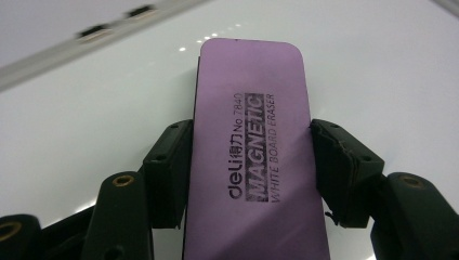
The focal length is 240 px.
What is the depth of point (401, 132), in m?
0.133
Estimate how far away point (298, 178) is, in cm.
8.4
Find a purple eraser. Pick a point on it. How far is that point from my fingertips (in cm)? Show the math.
Where the fingertips would meet: pixel (250, 143), depth ~ 11.2 cm
Purple eraser: pixel (256, 212), depth ~ 7.8 cm
Forward = object depth - fingertip depth = 7.8 - 11.2 = -3.4 cm
Right of the fingertips ~ -0.1 cm
Down from the fingertips ~ 2.1 cm
Total distance = sqrt(forward**2 + right**2 + down**2) = sqrt((-3.4)**2 + (-0.1)**2 + 2.1**2) = 4.0 cm
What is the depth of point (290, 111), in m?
0.093
